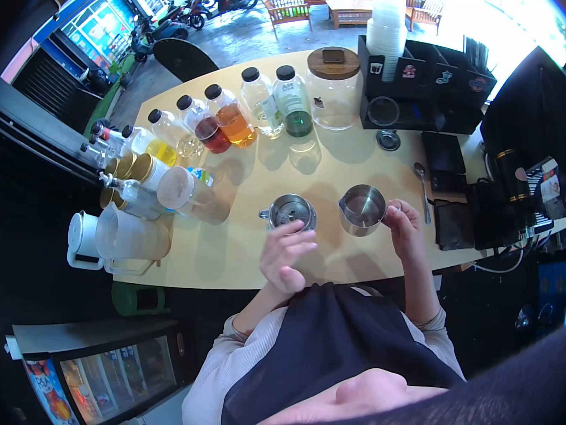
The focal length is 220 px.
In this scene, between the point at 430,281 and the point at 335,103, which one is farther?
the point at 335,103

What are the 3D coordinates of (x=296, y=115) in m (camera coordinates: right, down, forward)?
(0.036, -0.278, 0.579)

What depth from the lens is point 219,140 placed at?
62.6cm

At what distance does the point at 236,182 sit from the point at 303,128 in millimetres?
249

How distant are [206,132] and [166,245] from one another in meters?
0.372

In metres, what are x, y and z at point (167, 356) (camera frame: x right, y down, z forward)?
(-0.872, 1.051, 1.182)

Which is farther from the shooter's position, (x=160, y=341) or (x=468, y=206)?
(x=160, y=341)

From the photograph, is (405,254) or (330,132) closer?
(405,254)

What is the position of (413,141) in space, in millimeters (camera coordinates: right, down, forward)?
(378, -210, 528)

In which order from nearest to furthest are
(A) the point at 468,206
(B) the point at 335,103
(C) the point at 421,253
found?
(C) the point at 421,253 → (A) the point at 468,206 → (B) the point at 335,103

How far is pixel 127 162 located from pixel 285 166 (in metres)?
0.486

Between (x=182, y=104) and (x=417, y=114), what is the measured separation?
66.8 centimetres

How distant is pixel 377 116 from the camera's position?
58.3cm

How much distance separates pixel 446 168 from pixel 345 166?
0.986 ft

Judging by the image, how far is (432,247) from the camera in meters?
0.461

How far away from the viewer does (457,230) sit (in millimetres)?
447

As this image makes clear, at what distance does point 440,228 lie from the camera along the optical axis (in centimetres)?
46.4

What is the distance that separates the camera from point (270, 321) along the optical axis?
0.292 m

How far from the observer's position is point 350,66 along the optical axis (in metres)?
0.393

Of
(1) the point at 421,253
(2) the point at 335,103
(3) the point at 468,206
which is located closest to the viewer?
(1) the point at 421,253

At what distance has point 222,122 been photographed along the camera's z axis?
560 millimetres

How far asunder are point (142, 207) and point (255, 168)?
1.338ft

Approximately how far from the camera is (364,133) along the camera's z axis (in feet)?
2.021
